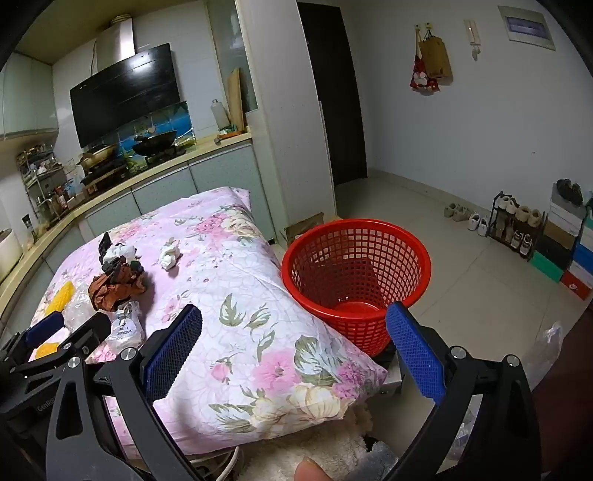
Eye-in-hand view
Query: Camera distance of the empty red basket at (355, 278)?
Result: Looking through the camera, the empty red basket at (355, 278) is about 42.1 centimetres away.
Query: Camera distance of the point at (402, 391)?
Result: Looking through the camera, the point at (402, 391) is about 61.7 centimetres away.
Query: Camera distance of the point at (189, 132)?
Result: Looking through the camera, the point at (189, 132) is about 144.7 centimetres away.
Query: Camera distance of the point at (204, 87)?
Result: Looking through the camera, the point at (204, 87) is about 132.8 centimetres away.
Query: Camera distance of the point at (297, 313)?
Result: Looking through the camera, the point at (297, 313) is about 22.3 centimetres away.
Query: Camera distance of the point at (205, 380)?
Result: Looking through the camera, the point at (205, 380) is about 16.5 centimetres away.
